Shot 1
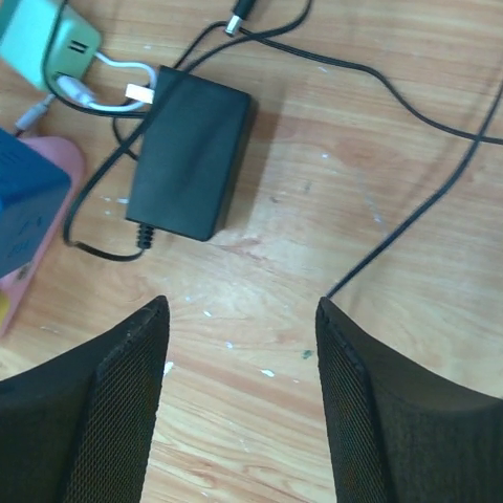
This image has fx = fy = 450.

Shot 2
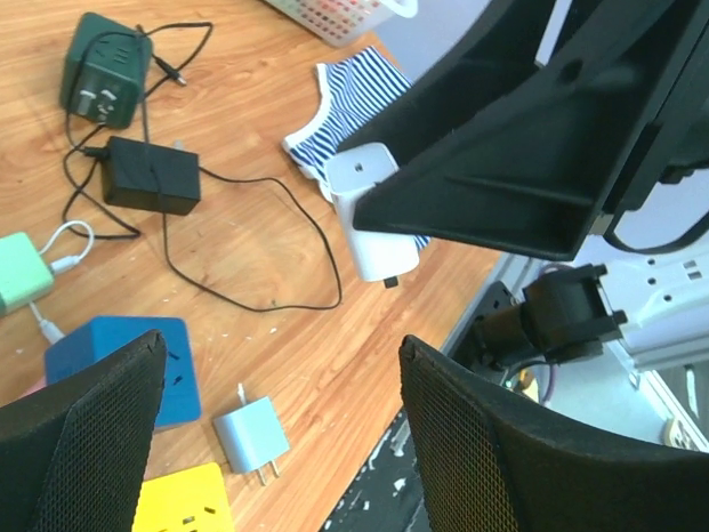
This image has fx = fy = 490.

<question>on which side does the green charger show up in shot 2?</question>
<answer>left</answer>
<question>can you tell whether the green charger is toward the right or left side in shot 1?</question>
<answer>left</answer>
